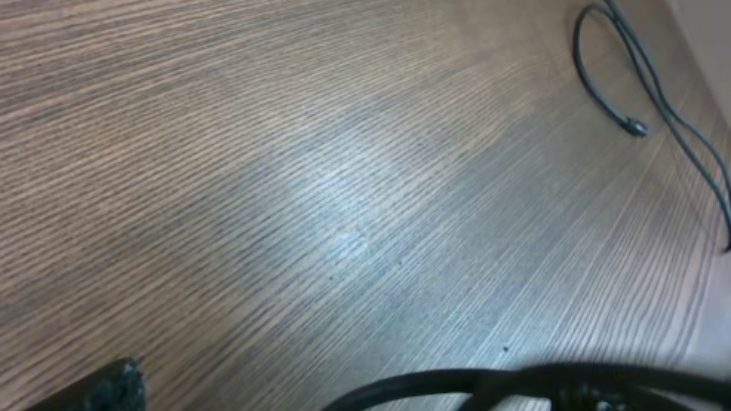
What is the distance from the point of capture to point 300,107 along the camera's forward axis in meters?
0.225

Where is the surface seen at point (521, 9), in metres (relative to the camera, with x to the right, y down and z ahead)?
(0.129, -0.162, 0.403)

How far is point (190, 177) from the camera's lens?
18.1 centimetres

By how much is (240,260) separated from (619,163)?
38.0 centimetres

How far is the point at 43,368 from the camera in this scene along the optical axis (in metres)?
0.136

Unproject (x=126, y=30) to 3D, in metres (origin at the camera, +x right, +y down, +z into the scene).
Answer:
(-0.091, -0.067, 0.182)

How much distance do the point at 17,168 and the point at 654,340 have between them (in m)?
0.431

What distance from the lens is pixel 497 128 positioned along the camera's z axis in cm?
32.6

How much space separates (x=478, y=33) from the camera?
347 millimetres

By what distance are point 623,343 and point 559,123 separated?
0.568 feet

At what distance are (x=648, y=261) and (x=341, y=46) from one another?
33.2 centimetres

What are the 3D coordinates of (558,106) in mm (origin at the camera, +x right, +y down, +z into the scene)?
(156, -80, 394)

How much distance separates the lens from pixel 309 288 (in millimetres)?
199

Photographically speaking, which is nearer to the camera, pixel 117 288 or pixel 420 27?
pixel 117 288

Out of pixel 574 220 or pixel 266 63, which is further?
pixel 574 220

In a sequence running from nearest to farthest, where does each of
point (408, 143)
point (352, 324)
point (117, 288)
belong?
point (117, 288)
point (352, 324)
point (408, 143)

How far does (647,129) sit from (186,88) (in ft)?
1.561

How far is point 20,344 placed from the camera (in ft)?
0.439

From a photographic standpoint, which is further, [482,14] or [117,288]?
[482,14]

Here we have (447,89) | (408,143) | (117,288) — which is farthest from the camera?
(447,89)

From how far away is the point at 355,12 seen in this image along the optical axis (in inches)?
10.59

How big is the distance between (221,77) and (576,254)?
10.55 inches

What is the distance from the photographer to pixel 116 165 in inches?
6.50
